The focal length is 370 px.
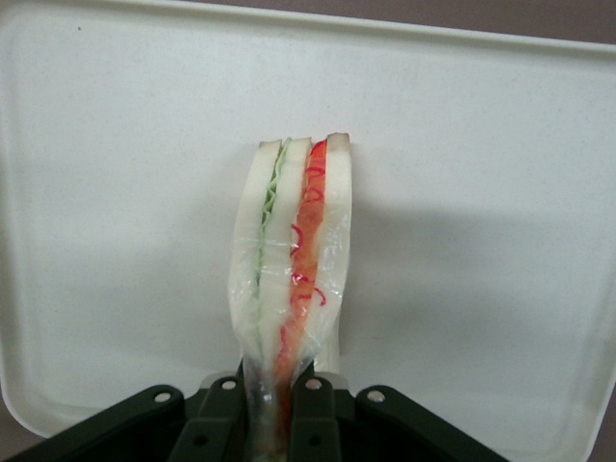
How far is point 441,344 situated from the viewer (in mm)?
232

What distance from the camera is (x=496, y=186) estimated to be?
208mm

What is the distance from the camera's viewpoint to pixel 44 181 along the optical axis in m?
0.215

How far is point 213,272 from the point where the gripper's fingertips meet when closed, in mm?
83

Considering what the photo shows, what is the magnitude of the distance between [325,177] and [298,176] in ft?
0.043

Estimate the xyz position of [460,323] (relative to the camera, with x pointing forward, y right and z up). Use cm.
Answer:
(22.8, 9.2, -5.4)

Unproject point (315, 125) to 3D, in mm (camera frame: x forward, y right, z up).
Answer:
(203, 2, 60)

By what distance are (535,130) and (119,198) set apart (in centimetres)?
23.6

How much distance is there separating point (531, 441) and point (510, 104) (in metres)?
0.217

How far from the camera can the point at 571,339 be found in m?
0.229

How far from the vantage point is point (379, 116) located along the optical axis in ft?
0.658

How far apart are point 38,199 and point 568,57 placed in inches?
11.86

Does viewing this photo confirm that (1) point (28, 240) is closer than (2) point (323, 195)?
No

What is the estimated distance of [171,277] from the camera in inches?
8.94

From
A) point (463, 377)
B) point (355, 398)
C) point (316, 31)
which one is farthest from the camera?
point (463, 377)

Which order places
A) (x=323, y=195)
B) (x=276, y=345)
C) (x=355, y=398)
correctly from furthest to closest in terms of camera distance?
1. (x=323, y=195)
2. (x=276, y=345)
3. (x=355, y=398)

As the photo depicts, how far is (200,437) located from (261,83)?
17.0cm

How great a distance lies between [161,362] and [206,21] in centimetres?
20.4

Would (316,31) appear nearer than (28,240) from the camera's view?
Yes

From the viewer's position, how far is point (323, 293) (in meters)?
0.146

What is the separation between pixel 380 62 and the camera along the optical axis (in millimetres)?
194

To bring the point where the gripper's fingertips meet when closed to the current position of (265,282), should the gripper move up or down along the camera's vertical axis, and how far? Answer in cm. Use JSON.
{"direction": "up", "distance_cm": 3.4}

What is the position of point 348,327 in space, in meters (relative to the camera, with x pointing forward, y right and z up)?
(0.231, 0.024, -0.057)

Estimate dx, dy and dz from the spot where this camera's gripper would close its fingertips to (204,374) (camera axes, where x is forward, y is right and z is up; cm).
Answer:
(8.0, -5.7, -3.8)

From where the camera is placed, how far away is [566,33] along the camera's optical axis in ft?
0.621

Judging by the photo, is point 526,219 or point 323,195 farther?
point 526,219

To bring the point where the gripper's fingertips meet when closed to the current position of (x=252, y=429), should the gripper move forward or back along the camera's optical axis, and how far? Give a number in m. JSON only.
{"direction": "back", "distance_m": 0.038}
